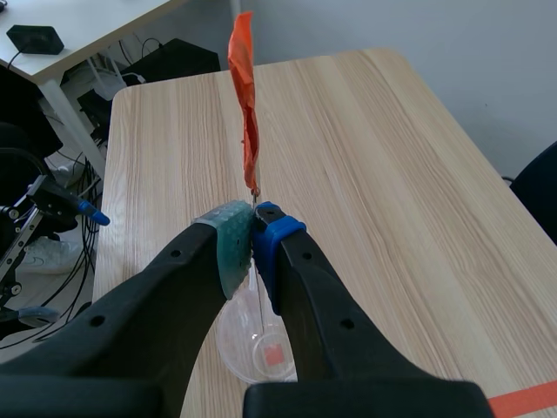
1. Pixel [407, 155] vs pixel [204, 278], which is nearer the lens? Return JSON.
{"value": "pixel [204, 278]"}
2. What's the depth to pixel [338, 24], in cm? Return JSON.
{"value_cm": 105}
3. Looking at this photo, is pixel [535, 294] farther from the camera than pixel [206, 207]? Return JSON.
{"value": false}
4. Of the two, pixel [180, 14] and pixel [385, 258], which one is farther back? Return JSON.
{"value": "pixel [180, 14]"}
